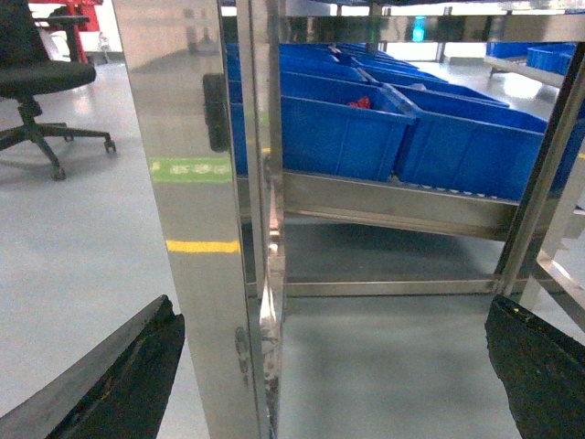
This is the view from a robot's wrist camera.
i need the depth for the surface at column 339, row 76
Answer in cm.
About 132.9 cm

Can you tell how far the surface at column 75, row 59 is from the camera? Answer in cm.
About 180.4 cm

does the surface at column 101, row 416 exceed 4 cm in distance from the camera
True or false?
True

